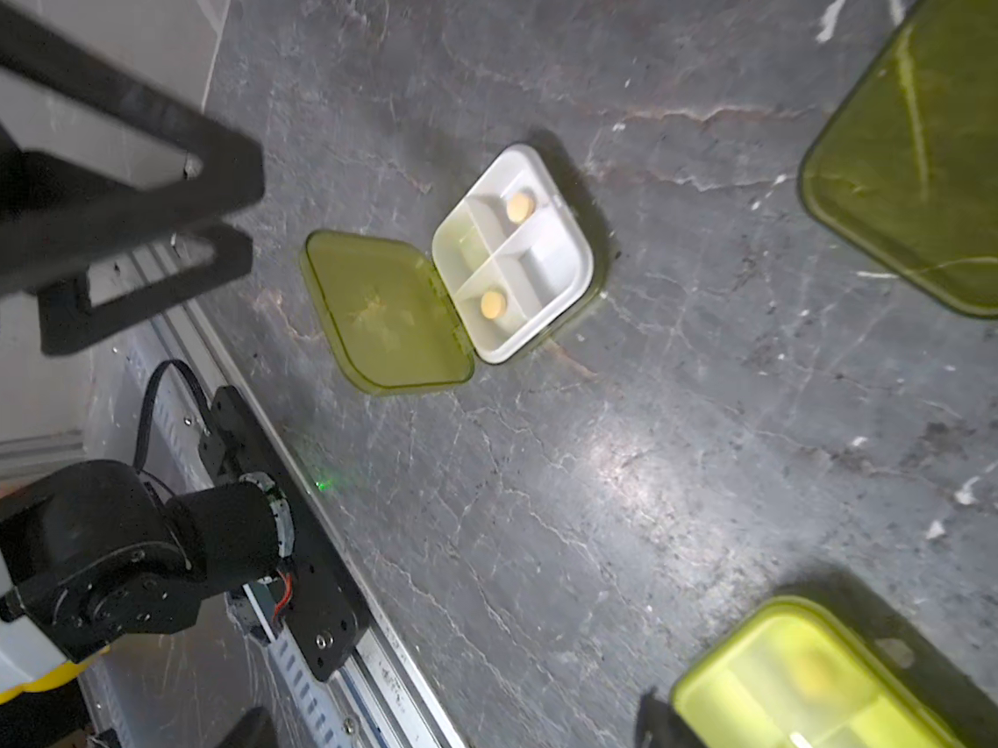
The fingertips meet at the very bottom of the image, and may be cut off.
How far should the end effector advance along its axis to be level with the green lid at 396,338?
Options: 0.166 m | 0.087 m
0.166 m
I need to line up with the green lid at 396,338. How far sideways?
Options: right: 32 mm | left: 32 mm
left: 32 mm
